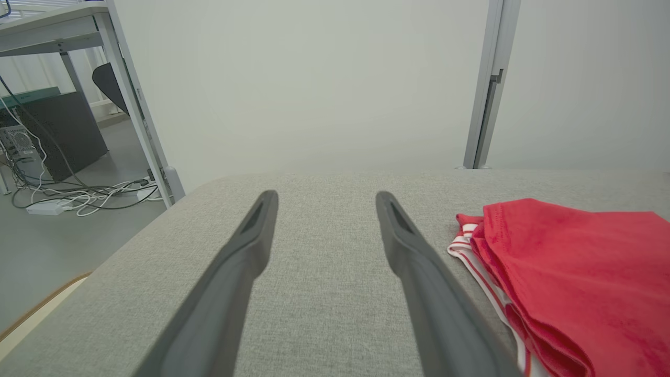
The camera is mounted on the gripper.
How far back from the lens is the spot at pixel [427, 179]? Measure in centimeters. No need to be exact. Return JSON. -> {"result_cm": 43}
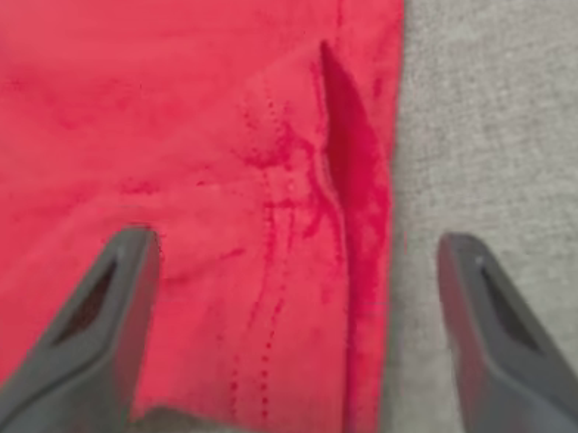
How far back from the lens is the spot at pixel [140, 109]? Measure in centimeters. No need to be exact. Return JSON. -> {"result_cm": 19}
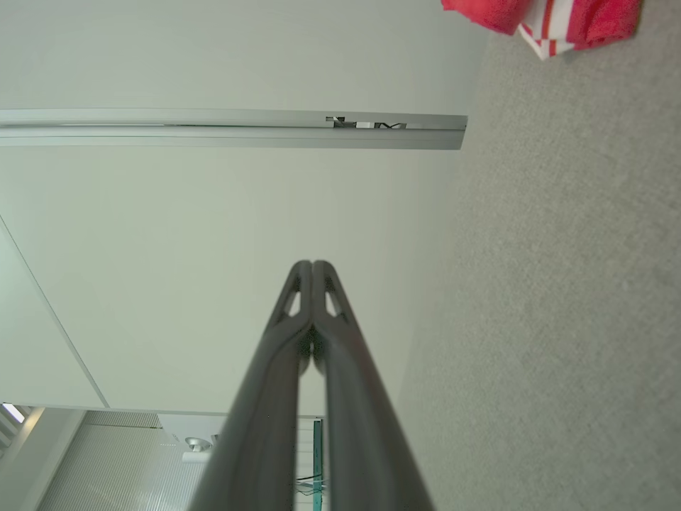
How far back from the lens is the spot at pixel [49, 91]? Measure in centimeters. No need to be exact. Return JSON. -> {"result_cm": 60}
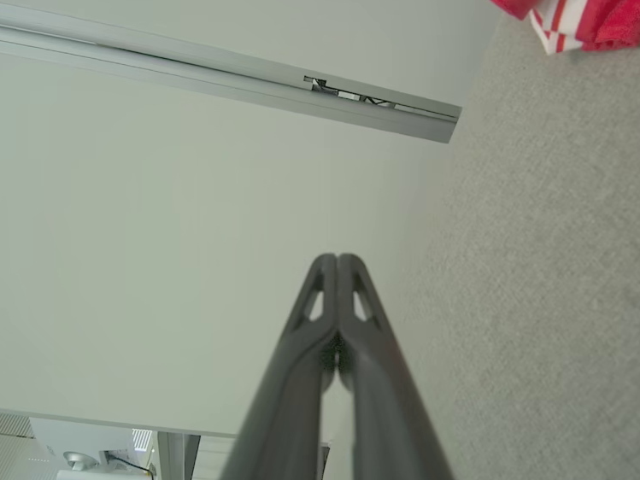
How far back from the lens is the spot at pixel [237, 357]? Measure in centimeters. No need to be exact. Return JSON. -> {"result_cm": 106}
